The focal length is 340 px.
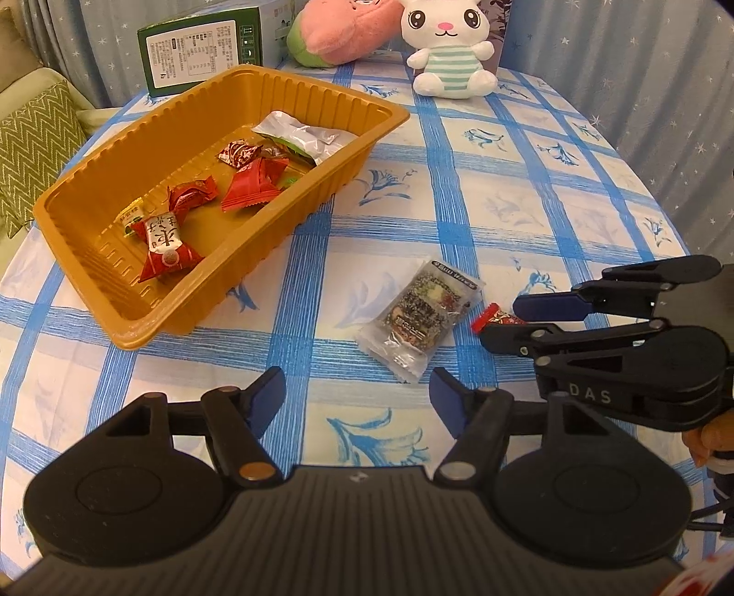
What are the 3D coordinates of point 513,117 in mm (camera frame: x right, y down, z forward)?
(224, -250, 413)

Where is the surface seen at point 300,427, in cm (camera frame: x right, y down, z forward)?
(-3.2, 7.7, 17.9)

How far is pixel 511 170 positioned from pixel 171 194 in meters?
0.34

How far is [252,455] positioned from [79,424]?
0.651 ft

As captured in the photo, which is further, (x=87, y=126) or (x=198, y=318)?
(x=87, y=126)

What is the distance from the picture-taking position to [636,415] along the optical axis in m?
0.09

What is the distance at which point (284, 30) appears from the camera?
0.44 metres

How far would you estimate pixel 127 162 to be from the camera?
24.8 centimetres

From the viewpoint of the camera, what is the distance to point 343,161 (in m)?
0.21

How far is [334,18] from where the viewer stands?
0.39 metres

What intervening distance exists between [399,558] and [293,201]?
0.18 metres

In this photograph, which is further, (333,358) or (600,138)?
(600,138)

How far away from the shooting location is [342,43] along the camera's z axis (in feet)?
1.33

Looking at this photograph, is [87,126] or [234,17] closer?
[234,17]

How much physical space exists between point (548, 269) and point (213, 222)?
28.1cm

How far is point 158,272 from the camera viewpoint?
21.2cm

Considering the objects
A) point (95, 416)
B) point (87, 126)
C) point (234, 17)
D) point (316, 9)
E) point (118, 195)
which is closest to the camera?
point (95, 416)

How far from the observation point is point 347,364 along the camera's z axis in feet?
0.67

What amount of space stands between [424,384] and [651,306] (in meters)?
0.14

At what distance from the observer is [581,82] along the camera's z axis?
537 mm

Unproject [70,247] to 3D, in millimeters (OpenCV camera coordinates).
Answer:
(-191, -28, 166)

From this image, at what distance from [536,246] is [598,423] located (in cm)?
23.5

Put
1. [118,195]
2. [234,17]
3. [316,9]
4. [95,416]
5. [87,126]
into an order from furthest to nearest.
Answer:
[87,126]
[316,9]
[234,17]
[118,195]
[95,416]
